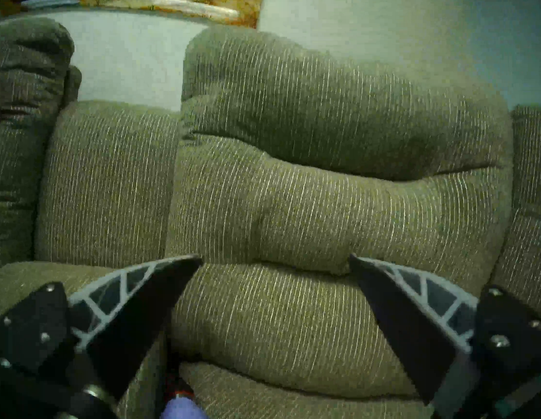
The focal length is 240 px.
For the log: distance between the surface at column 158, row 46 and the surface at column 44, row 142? 47.9 cm
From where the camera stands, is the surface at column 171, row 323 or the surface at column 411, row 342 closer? the surface at column 411, row 342
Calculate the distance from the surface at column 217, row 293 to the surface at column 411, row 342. 37.9 cm
